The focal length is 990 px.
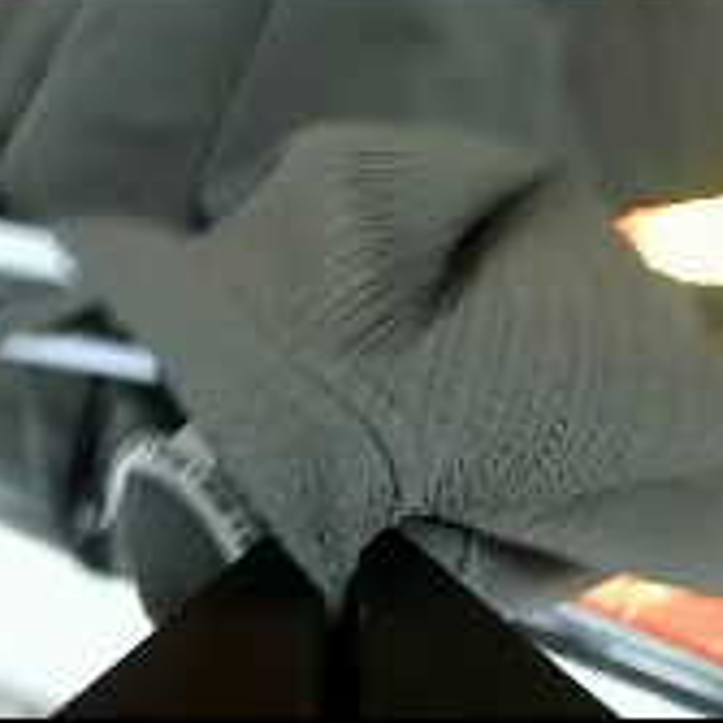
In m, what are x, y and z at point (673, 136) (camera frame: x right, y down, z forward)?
(0.132, -0.096, 0.432)

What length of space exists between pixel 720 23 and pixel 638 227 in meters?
0.09

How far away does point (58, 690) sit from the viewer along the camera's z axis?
490mm

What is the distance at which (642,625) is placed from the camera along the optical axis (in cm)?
44.6

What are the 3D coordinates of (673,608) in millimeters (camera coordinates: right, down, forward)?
(139, 110, 443)

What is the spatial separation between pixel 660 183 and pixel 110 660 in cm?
34.2

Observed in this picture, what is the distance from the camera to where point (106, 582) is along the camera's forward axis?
1.585 ft

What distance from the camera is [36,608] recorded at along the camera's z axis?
19.28 inches

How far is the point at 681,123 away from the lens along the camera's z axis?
0.43m

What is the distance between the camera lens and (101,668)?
1.594 ft

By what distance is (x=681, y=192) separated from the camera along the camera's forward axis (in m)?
0.43

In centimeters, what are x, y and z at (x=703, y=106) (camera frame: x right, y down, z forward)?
(14.4, -10.7, 42.9)

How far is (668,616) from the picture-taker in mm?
444

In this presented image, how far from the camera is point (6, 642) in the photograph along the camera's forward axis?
49.7cm
